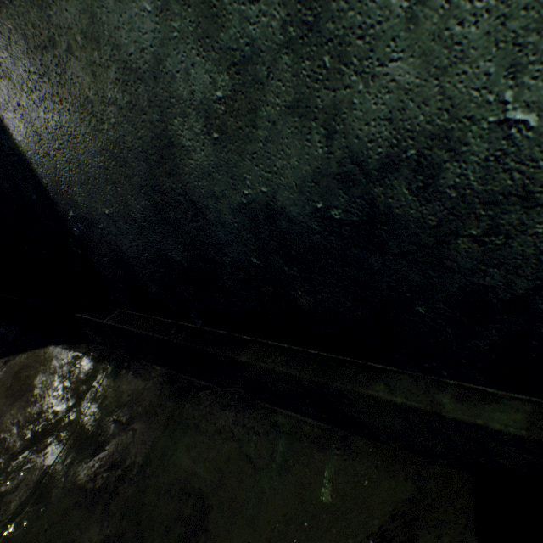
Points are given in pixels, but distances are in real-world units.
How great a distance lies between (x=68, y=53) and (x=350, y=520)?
5.02 feet

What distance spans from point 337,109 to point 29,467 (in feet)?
6.56

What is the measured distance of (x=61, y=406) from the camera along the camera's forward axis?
1.48 meters

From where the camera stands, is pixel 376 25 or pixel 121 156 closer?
pixel 376 25

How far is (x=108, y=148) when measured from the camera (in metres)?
0.89

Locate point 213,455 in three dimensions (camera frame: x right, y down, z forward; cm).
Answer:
(-22, 69, 102)

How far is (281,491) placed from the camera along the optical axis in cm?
87

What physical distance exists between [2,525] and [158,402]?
818 mm

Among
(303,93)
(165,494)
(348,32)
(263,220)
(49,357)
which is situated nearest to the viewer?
(348,32)

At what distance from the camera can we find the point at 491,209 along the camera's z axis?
19.9 inches

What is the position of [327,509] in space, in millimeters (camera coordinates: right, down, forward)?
(163, 696, 794)

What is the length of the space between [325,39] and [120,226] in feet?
3.15

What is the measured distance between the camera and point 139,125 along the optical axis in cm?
78

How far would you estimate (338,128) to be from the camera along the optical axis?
55 centimetres

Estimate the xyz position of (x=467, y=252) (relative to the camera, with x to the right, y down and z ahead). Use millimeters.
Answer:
(407, -40, 563)

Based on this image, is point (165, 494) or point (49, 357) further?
point (49, 357)

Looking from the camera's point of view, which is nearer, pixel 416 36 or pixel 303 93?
pixel 416 36

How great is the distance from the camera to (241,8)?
1.71 ft

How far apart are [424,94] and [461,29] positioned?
0.28 feet

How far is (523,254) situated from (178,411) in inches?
49.9

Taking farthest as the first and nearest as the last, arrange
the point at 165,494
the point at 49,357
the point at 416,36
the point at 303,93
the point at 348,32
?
the point at 49,357 > the point at 165,494 > the point at 303,93 > the point at 348,32 > the point at 416,36

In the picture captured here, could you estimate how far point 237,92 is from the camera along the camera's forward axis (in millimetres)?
605

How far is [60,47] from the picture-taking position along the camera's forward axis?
0.76 m
